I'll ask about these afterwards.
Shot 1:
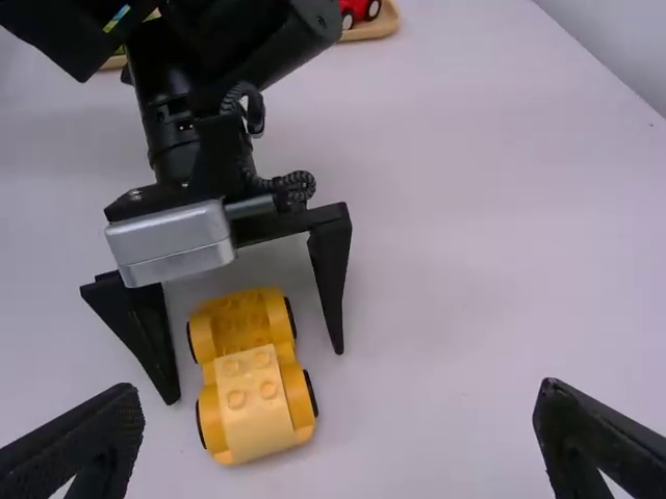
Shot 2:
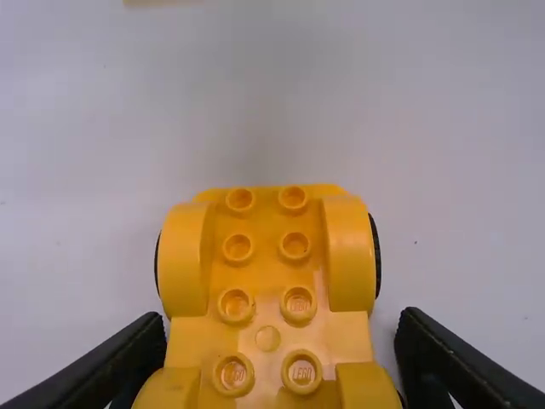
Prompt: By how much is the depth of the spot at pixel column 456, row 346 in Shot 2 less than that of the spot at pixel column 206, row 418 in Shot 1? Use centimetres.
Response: 12.9

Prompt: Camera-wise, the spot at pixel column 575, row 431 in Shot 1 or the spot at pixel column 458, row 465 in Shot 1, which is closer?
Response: spot at pixel column 575, row 431 in Shot 1

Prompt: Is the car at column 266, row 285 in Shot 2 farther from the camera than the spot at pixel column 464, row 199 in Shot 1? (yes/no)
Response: No.

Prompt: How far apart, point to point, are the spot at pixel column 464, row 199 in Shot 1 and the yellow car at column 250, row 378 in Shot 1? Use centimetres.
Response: 22.0

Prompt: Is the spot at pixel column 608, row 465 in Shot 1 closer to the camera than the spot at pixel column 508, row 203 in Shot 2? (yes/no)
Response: Yes.

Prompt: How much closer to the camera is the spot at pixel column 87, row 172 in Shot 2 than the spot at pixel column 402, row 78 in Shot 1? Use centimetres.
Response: 28.3

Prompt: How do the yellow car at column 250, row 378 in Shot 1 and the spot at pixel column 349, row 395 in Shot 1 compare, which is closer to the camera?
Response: yellow car at column 250, row 378 in Shot 1

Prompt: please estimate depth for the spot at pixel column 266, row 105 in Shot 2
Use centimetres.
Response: 15.8

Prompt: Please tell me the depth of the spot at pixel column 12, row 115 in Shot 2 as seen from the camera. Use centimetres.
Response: 16.4

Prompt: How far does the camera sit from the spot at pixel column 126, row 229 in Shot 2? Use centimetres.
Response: 12.5

